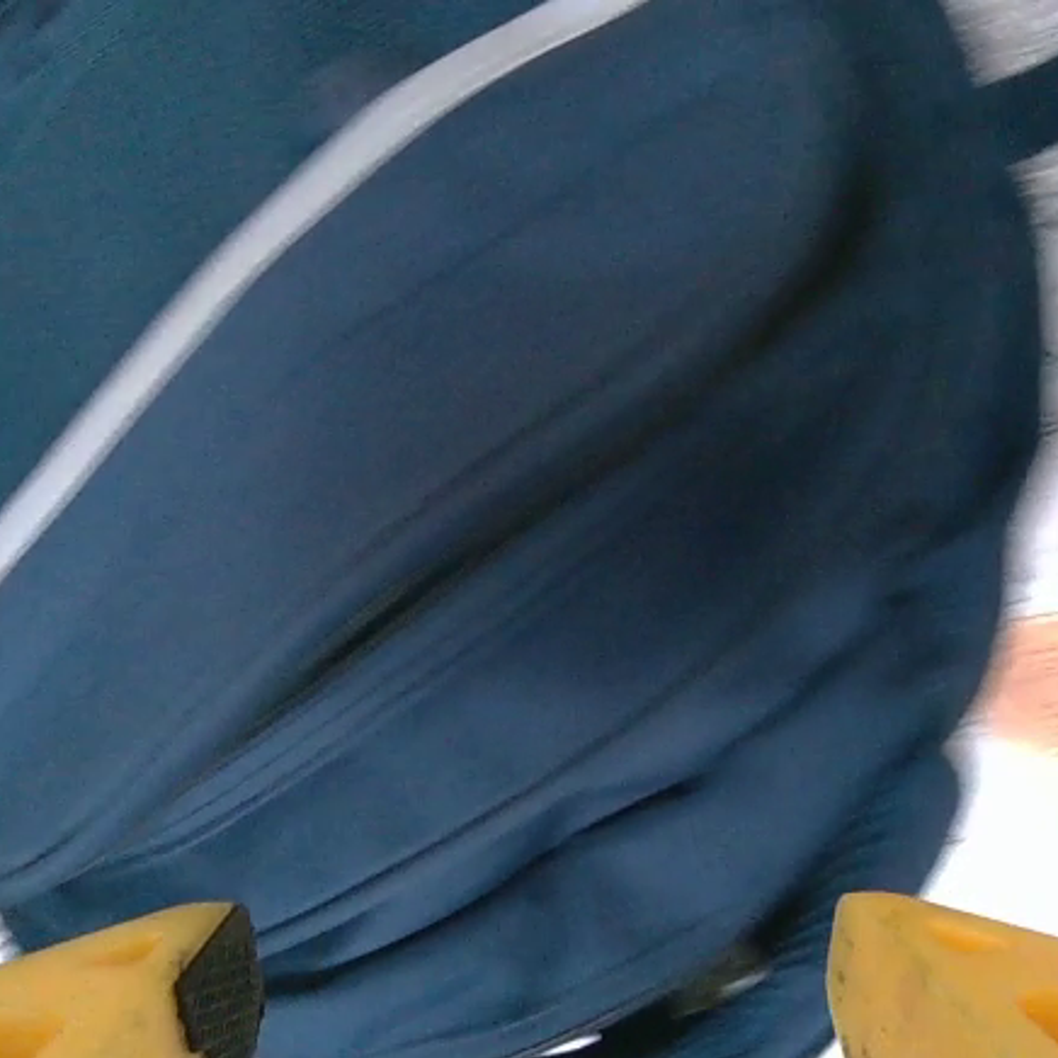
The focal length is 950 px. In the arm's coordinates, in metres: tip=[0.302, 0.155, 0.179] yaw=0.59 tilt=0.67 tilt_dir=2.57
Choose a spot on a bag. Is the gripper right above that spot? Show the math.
Bag: pixel (438, 450)
Going straight down, the gripper lands at: (692, 840)
Offset right in the image: about -0.033 m
Offset up in the image: about 0.070 m
Image right, in the arm's axes = (cos(yaw), sin(yaw)) = (cos(0.59), sin(0.59)) = (0.831, 0.556)
Image up, in the arm's axes = (-sin(yaw), cos(yaw)) = (-0.556, 0.831)
Move = offset right * image right + offset up * image up = -0.033 * (0.831, 0.556) + 0.070 * (-0.556, 0.831) = (-0.066, 0.040) m
Target = tip + move = (0.302, 0.155) + (-0.066, 0.040) = (0.236, 0.195) m
Length of the move = sqrt((-0.066)^2 + 0.040^2) = 0.077 m
Lined up (within 0.02 m)? 0.077 >= 0.02, so no
